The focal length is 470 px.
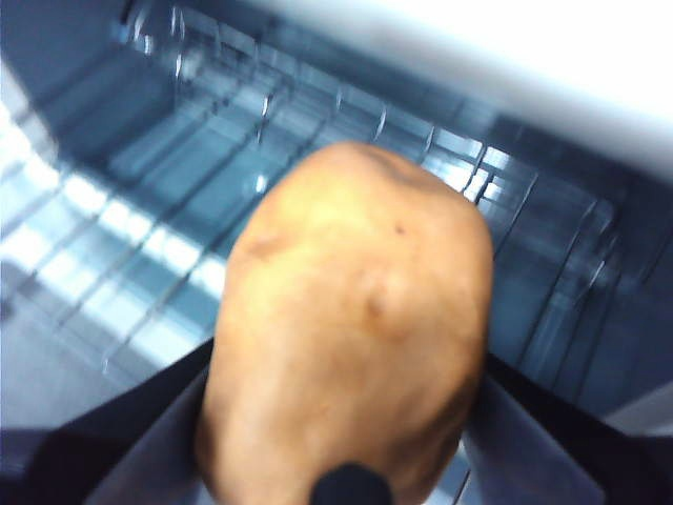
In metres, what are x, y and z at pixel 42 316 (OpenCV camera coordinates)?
(-0.150, 0.032, 0.236)

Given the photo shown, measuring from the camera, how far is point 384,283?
0.082 meters

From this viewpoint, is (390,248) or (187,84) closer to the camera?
(390,248)

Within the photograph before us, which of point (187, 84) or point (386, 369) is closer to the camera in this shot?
point (386, 369)

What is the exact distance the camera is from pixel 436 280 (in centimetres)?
8.5

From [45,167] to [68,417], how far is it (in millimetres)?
117

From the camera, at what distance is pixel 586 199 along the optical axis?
23.0cm

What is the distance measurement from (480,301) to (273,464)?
1.82 inches

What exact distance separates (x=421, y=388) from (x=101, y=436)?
0.165ft

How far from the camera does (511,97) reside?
0.614ft

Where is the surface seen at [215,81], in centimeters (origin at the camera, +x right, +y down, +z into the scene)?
(-7.3, -9.5, 26.8)

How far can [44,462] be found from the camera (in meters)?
0.056

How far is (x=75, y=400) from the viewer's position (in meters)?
0.215

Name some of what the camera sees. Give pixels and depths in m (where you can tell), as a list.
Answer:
- potato (352, 327): 0.078 m
- wire rack (159, 254)

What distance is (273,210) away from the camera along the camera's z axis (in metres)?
0.090

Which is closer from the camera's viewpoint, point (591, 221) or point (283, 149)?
point (591, 221)

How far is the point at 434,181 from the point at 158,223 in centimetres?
15.8

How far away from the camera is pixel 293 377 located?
75 mm
